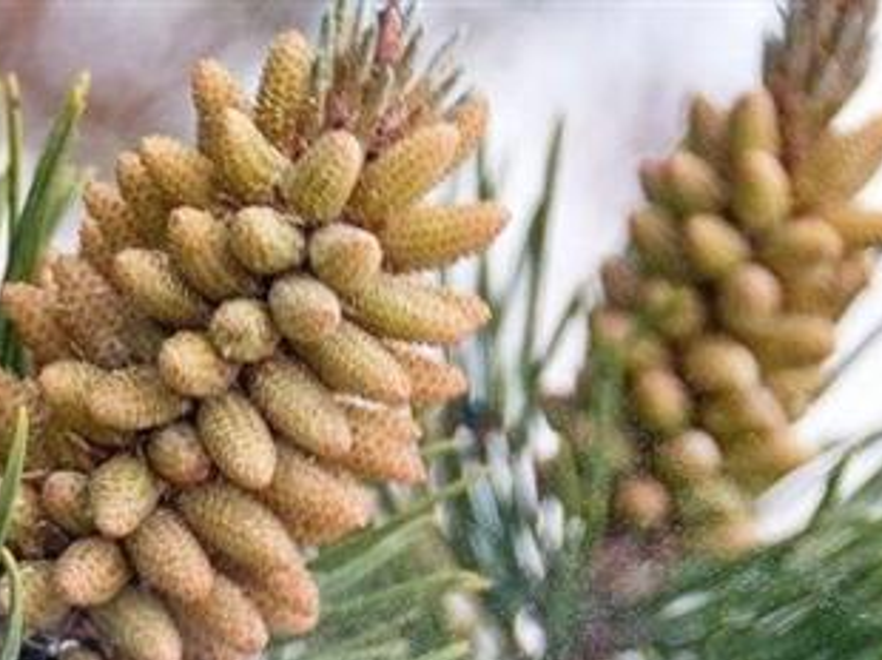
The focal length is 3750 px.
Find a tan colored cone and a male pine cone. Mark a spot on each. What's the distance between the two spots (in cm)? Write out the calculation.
Tan colored cone: pixel (419, 311), depth ≈ 30.9 cm
Male pine cone: pixel (735, 311), depth ≈ 33.8 cm
Gap across the image ≈ 3.0 cm
Depth gap = 33.8 - 30.9 = 2.9 cm
Total distance = √(gap across the image² + depth gap²) = √(3.0² + 2.9²) = 4.2 cm
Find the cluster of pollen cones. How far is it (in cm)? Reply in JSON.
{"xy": [229, 374], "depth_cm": 31.2}
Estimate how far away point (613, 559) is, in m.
0.356
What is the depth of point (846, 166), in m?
0.337
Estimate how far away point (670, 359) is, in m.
0.341
